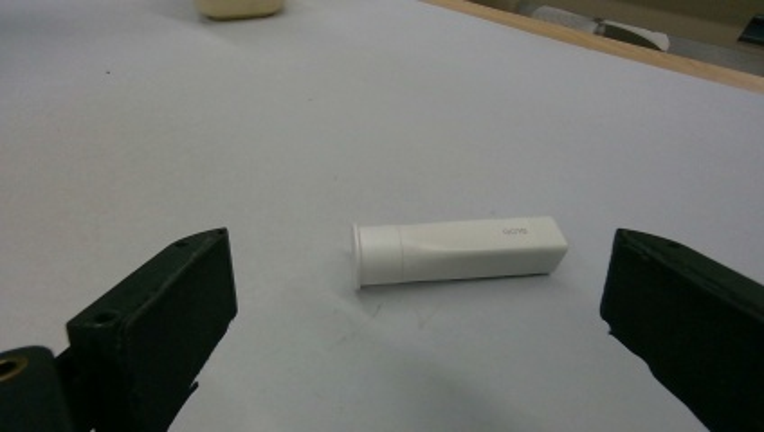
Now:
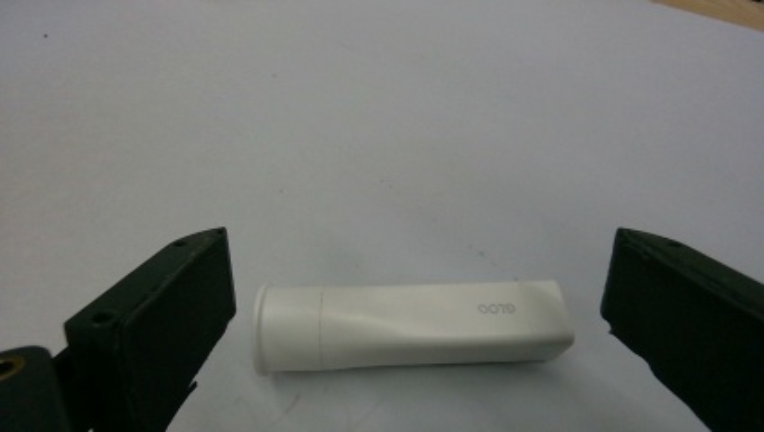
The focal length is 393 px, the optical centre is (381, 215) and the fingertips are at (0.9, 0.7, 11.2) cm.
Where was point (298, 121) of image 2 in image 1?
[337, 131]
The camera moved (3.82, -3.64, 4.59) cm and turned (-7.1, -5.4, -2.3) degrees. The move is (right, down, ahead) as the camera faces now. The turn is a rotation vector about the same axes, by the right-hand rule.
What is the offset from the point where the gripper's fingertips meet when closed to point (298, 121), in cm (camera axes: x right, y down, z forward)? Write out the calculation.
In image 1: (337, 131)
Lens distortion: small
Corrected for the turn = (337, 131) rotated by (7.1, 5.4, 2.3) degrees = (378, 78)
Parallax in x = 378 − 298 = 80 px
Pixels from centre = 378 − 381 = -3 px
Depth = (focal length × move right − pixels from centre × move ahead) ÷ parallax = (393 × 3.82 − (-3) × 4.59) ÷ 80 = (1501.26 − (-13.77)) ÷ 80 = 1515.03 ÷ 80 = 18.9 cm
Right of the camera = (x − centre x) × depth ÷ focal length = (298 − 381) × 18.9 ÷ 393 = -4.0 cm
Down from the camera = (y − centre y) × depth ÷ focal length = (121 − 215) × 18.9 ÷ 393 = -4.5 cm
Offset = (right, down, depth) − fingertips = (-4.0, -4.5, 18.9) − (0.9, 0.7, 11.2) = (-4.9, -5.2, 7.7) cm
Is that point where the fingertips would close? no
